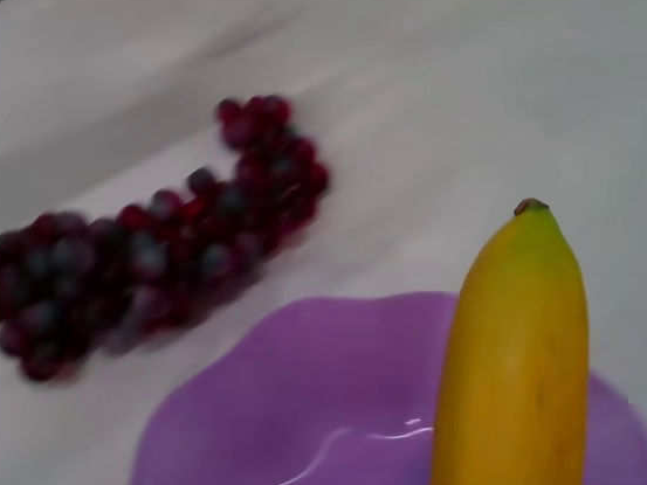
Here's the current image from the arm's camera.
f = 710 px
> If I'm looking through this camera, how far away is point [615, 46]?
It's roughly 44.6 centimeters from the lens.
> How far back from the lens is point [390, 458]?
It's about 32.2 centimeters away.
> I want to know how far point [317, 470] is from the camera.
Maybe 32.2 centimeters.
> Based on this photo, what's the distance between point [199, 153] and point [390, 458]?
About 21.4 centimeters, straight-line.
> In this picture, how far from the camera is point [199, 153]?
Its depth is about 43.1 centimeters.
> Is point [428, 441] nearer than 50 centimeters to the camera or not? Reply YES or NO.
YES
